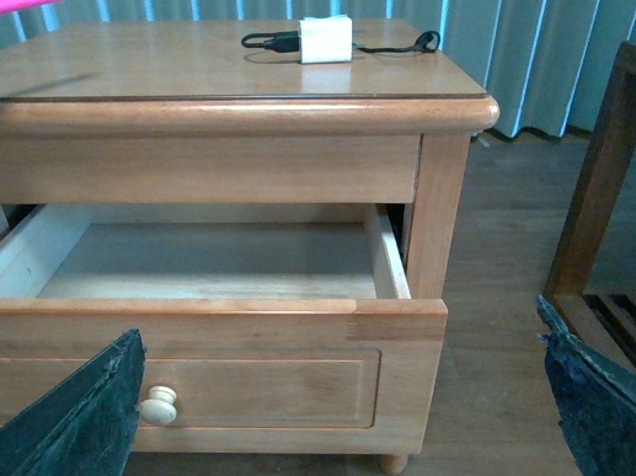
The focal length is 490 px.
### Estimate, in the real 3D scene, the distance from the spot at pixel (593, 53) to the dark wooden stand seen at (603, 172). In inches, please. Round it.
38 in.

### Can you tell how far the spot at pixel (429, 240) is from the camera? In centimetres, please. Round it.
43 cm.

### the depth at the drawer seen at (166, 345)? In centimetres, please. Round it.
32 cm.

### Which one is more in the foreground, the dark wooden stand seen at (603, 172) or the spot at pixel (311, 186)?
The spot at pixel (311, 186).

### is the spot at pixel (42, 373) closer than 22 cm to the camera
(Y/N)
N.

